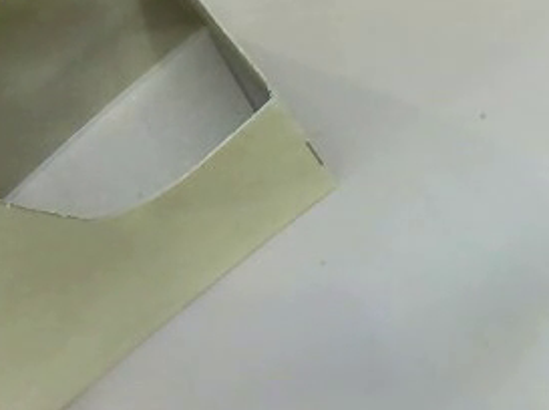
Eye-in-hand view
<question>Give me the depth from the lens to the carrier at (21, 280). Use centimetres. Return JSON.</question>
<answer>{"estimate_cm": 18.2}</answer>
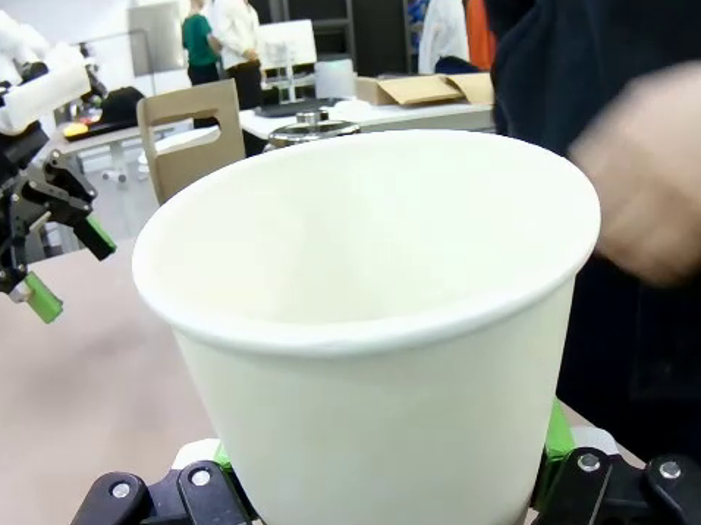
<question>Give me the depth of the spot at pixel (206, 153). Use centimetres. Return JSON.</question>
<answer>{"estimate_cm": 47.1}</answer>
